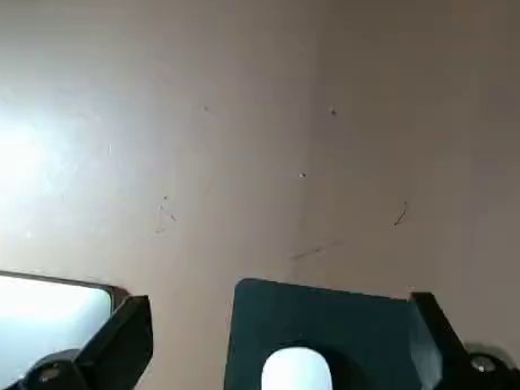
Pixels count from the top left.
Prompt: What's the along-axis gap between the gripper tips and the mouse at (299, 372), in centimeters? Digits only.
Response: 16.8

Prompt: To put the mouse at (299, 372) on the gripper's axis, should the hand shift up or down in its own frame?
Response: down

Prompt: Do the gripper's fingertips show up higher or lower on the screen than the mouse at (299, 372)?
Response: higher

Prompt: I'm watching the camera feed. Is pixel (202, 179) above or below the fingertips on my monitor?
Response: above

